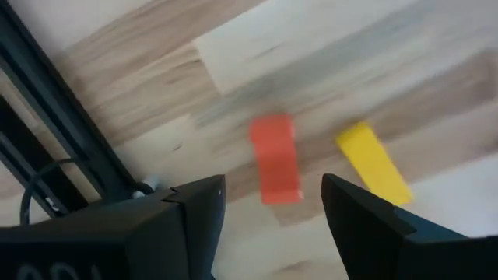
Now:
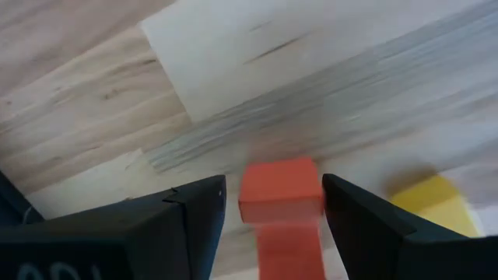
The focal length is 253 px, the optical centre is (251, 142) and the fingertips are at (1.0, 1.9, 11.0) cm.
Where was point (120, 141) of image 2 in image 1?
[178, 108]
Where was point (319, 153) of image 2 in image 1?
[292, 111]
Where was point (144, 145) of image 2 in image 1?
[192, 111]
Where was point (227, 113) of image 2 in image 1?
[240, 90]
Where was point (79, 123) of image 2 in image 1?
[153, 98]
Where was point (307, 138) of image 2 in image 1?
[285, 102]
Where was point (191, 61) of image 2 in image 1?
[220, 60]
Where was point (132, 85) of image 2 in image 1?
[186, 75]
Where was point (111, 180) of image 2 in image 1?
[171, 134]
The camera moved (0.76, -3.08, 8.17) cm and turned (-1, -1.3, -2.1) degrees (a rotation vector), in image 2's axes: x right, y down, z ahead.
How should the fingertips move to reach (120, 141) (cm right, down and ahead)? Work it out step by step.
In image 1: (178, 108)
Lens distortion: small
Without the rotation = (178, 108) rotated by (1, 1.3, 2.1) degrees = (185, 101)
Parallax in x = 185 − 120 = 65 px
Pixels from centre = 185 − 251 = -66 px
Depth = (focal length × move right − pixels from centre × move ahead) ÷ parallax = (253 × 0.76 − (-66) × 8.17) ÷ 65 = (192.28 − (-539.22)) ÷ 65 = 731.5 ÷ 65 = 11.3 cm
Right of the camera = (x − centre x) × depth ÷ focal length = (120 − 251) × 11.3 ÷ 253 = -5.9 cm
Down from the camera = (y − centre y) × depth ÷ focal length = (141 − 142) × 11.3 ÷ 253 = 0.0 cm
Offset = (right, down, depth) − fingertips = (-5.9, 0.0, 11.3) − (1.0, 1.9, 11.0) = (-6.9, -1.9, 0.3) cm
If I closed now, would that point be between the fingertips? no
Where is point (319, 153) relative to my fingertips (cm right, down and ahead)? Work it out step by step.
In image 1: (292, 111)
Lens distortion: small
Without the rotation = (292, 111) rotated by (1, 1.3, 2.1) degrees = (299, 108)
Parallax in y = 108 − 153 = -45 px
Pixels from centre = 108 − 142 = -34 px
Depth = (focal length × move down − pixels from centre × move ahead) ÷ parallax = (253 × (-3.08) − (-34) × 8.17) ÷ (-45) = (-779.24 − (-277.78)) ÷ (-45) = -501.46 ÷ (-45) = 11.1 cm
Right of the camera = (x − centre x) × depth ÷ focal length = (319 − 251) × 11.1 ÷ 253 = 3.0 cm
Down from the camera = (y − centre y) × depth ÷ focal length = (153 − 142) × 11.1 ÷ 253 = 0.5 cm
Offset = (right, down, depth) − fingertips = (3.0, 0.5, 11.1) − (1.0, 1.9, 11.0) = (2.0, -1.4, 0.1) cm
If I closed now, would that point be between the fingertips? maybe
